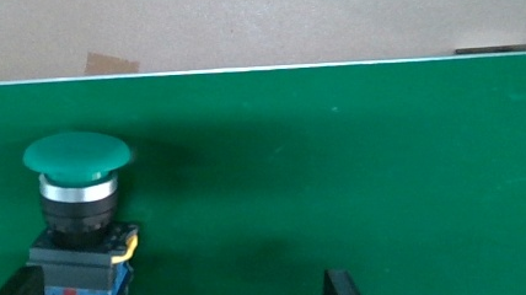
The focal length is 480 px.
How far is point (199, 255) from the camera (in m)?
0.197
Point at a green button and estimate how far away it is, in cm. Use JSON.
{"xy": [73, 159], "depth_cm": 17.6}
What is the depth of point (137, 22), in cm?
26.3
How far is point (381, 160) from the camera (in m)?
0.190
